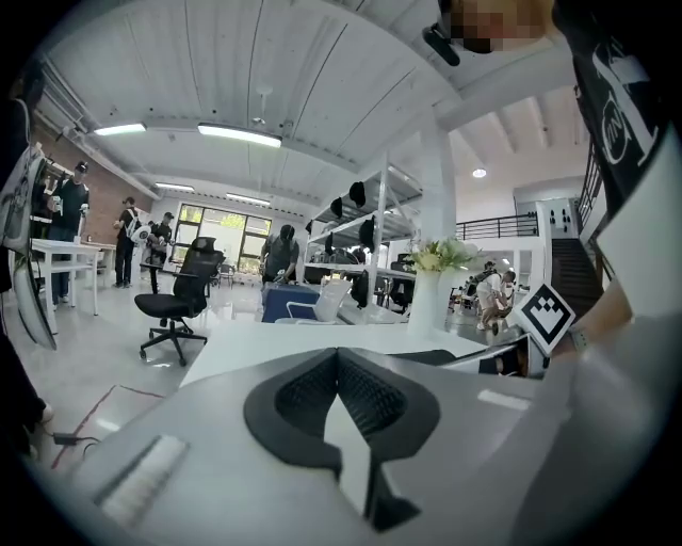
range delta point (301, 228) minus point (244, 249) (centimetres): 77
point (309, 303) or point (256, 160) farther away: point (256, 160)
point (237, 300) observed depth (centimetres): 344
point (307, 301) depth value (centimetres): 184
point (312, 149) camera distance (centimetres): 229
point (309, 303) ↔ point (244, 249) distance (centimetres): 373
